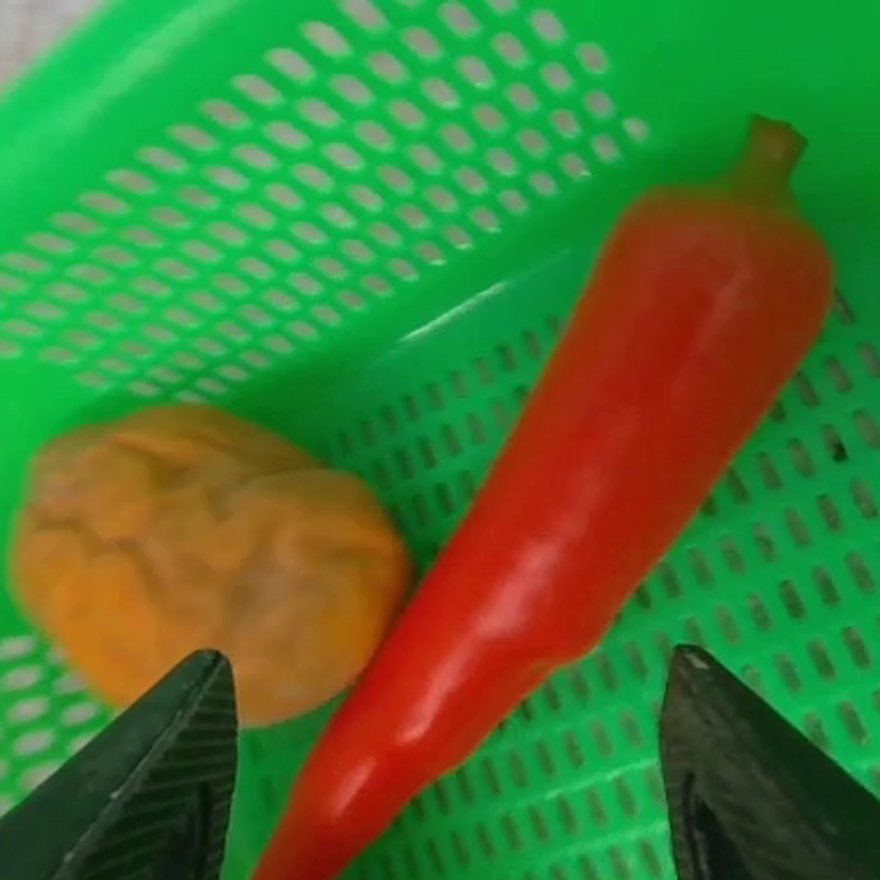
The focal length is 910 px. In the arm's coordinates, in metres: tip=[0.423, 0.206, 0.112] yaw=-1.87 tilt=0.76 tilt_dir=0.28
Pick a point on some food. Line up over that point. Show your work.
Food: pixel (180, 530)
Where the gripper would land: (670, 612)
Offset right in the image ≈ -0.078 m
Offset up in the image ≈ 0.017 m
Image right, in the arm's axes = (cos(yaw), sin(yaw)) = (cos(-1.87), sin(-1.87)) = (-0.295, -0.956)
Image up, in the arm's axes = (-sin(yaw), cos(yaw)) = (0.956, -0.295)
Move = offset right × image right + offset up × image up = -0.078 × (-0.295, -0.956) + 0.017 × (0.956, -0.295) = (0.039, 0.070) m
Target = tip + move = (0.423, 0.206) + (0.039, 0.070) = (0.462, 0.276) m
Length of the move = √(0.039² + 0.070²) = 0.080 m
Lined up before the move (within 0.02 m)? 0.080 ≥ 0.02, so no
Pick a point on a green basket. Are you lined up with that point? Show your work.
Green basket: pixel (309, 190)
Where the gripper would land: (670, 612)
Offset right in the image ≈ -0.053 m
Offset up in the image ≈ 0.081 m
Image right, in the arm's axes = (cos(yaw), sin(yaw)) = (cos(-1.87), sin(-1.87)) = (-0.295, -0.956)
Image up, in the arm's axes = (-sin(yaw), cos(yaw)) = (0.956, -0.295)
Move = offset right × image right + offset up × image up = -0.053 × (-0.295, -0.956) + 0.081 × (0.956, -0.295) = (0.093, 0.027) m
Target = tip + move = (0.423, 0.206) + (0.093, 0.027) = (0.516, 0.233) m
Length of the move = √(0.093² + 0.027²) = 0.097 m
Lined up (within 0.02 m)? 0.097 ≥ 0.02, so no
